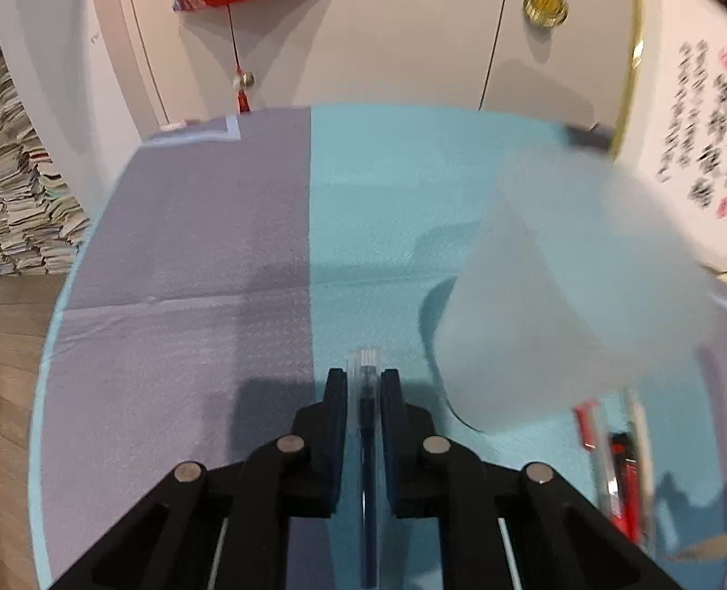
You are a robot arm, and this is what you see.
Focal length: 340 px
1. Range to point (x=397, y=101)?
Approximately 45.7 centimeters
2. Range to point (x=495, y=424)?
Approximately 11.8 centimeters
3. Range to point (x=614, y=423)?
Approximately 12.8 centimeters
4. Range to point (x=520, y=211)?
Approximately 6.6 centimeters
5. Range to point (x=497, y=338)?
Approximately 8.4 centimeters
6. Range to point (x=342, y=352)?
Approximately 14.9 centimeters
